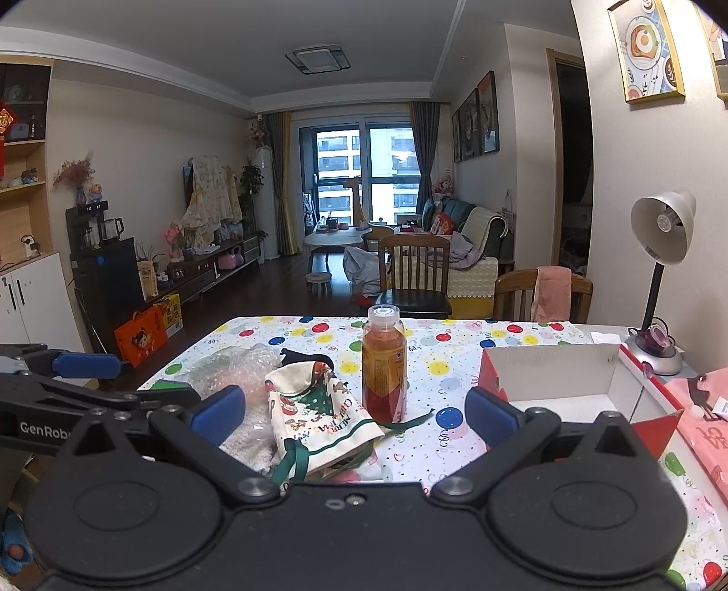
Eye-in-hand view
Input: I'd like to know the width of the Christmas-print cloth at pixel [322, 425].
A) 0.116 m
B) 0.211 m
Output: A
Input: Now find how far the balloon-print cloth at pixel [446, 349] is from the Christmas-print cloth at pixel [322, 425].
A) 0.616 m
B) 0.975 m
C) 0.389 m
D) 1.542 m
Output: C
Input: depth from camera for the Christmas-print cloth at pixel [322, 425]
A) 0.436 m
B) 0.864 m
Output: A
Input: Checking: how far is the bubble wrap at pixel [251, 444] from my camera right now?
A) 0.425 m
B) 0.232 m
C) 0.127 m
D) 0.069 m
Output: A
